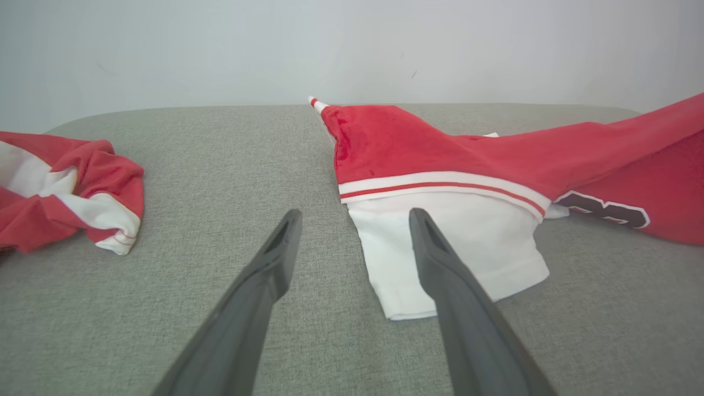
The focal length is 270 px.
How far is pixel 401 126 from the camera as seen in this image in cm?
21.8

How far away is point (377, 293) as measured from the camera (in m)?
0.182

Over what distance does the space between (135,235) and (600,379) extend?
33.4cm

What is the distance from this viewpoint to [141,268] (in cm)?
18.7

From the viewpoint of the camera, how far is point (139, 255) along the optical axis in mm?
193

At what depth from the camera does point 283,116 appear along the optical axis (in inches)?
13.87

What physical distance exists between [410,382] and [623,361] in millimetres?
146

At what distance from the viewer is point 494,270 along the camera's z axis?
186 millimetres

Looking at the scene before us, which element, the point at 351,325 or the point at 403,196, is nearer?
the point at 351,325

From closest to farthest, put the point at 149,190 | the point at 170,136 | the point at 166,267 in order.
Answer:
the point at 166,267 → the point at 149,190 → the point at 170,136

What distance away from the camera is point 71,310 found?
0.164m

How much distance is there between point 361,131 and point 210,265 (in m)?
0.152

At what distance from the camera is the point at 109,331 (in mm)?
158

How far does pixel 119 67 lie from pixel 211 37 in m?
0.186

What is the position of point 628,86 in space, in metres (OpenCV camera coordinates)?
(0.740, -0.333, 0.674)

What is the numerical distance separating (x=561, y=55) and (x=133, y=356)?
0.880m

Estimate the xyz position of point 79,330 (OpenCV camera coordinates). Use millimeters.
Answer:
(-169, 75, 157)

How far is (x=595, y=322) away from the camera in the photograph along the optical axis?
180 mm

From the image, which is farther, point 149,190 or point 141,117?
point 141,117

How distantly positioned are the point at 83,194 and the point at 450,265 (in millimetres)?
280

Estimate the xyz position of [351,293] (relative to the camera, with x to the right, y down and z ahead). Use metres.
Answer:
(-0.001, 0.057, 0.182)

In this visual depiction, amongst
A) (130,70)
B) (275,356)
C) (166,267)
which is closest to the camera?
(275,356)

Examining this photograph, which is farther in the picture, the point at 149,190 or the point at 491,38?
the point at 491,38
